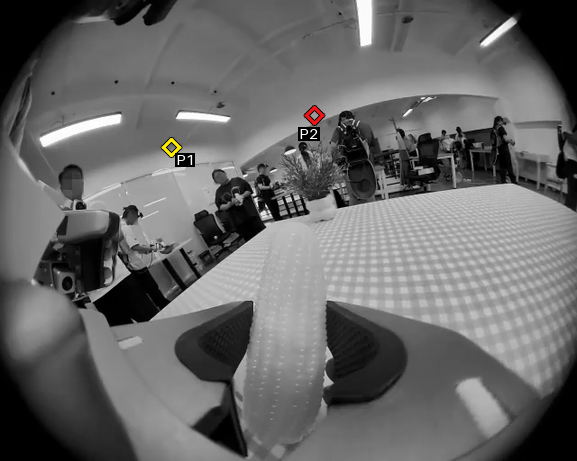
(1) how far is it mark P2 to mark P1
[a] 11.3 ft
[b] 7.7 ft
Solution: a
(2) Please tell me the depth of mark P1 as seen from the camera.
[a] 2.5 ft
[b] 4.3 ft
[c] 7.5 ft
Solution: c
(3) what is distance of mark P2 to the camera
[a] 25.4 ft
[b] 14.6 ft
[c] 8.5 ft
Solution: c
